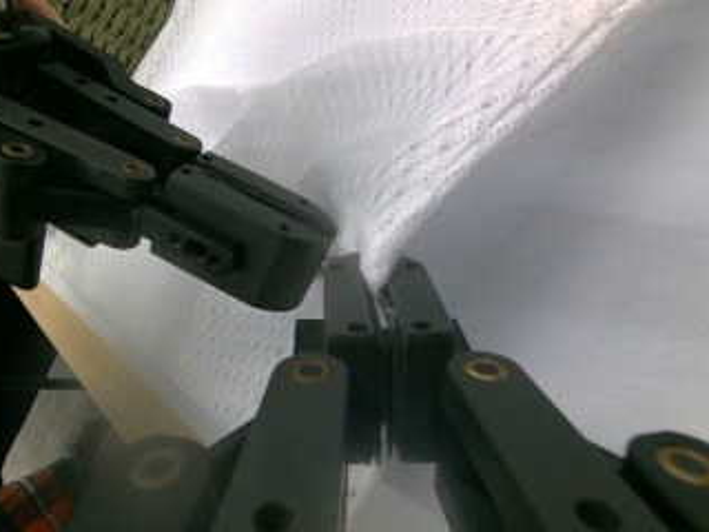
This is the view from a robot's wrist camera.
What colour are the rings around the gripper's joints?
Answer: Gold or brass
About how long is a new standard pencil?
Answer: A new standard pencil is about 19 centimetres long.
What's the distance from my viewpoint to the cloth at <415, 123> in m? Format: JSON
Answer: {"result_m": 0.129}
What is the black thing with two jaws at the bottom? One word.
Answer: Gripper
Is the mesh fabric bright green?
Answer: No, it's white.
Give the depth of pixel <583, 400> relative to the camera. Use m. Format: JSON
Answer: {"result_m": 0.133}
